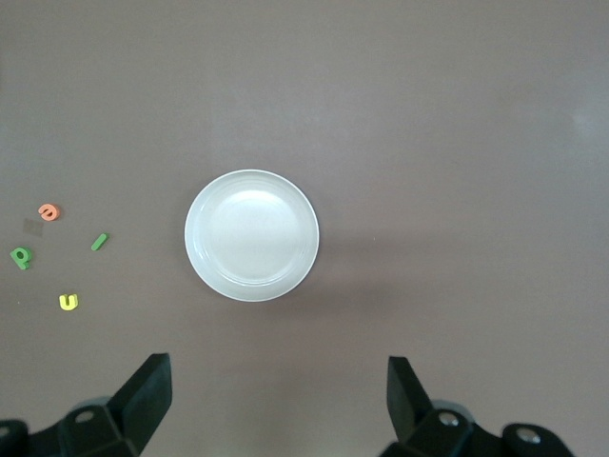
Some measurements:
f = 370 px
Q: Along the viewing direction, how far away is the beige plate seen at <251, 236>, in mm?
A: I'd say 564 mm.
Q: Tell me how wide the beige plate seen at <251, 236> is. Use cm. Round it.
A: Maybe 20 cm.
